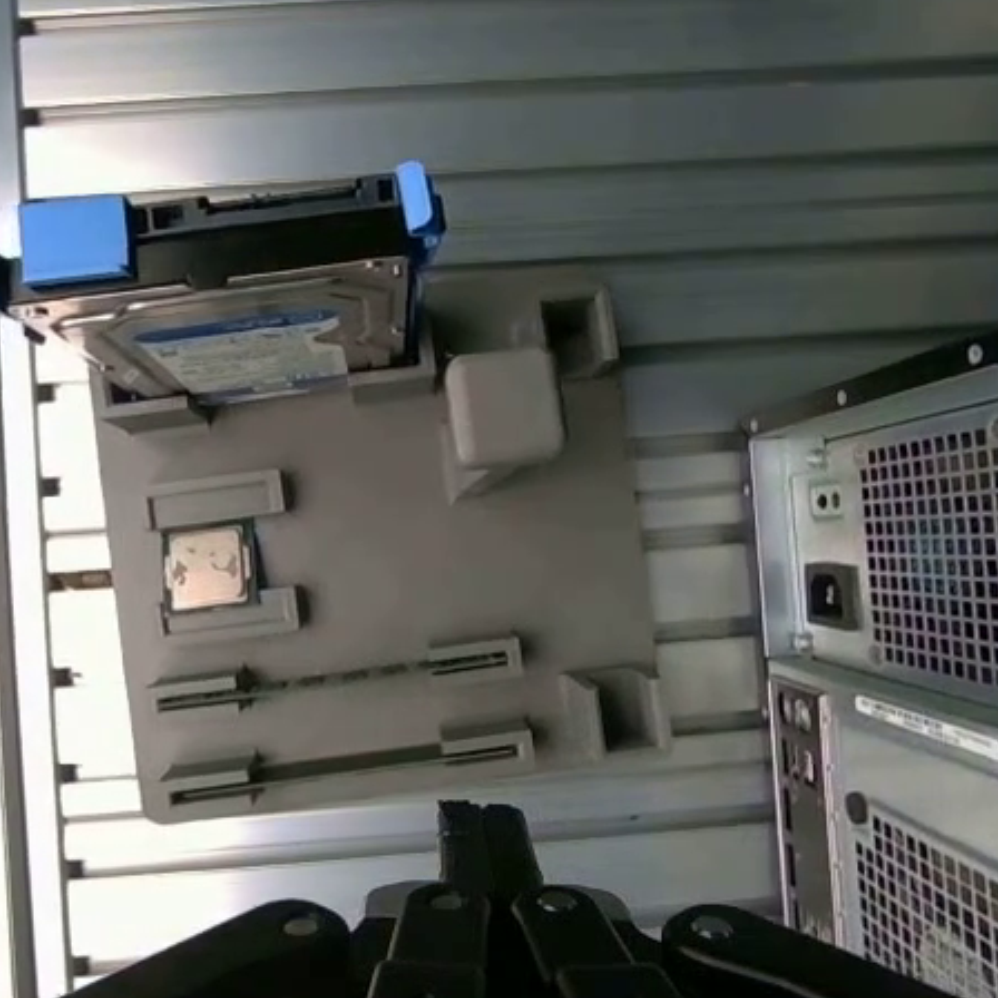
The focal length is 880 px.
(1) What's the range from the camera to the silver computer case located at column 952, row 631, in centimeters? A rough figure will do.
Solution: The depth is 26cm.
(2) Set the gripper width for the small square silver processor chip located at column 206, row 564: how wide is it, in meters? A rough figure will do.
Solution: Just about 0.03m.
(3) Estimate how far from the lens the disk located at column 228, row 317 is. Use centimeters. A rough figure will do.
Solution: Maybe 24cm.
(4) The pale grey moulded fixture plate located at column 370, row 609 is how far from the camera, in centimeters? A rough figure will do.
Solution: About 36cm from the camera.
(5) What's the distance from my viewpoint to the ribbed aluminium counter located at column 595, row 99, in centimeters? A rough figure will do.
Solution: Maybe 38cm.
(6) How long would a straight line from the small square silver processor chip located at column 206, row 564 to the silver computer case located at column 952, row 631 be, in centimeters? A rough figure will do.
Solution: Estimated: 26cm.
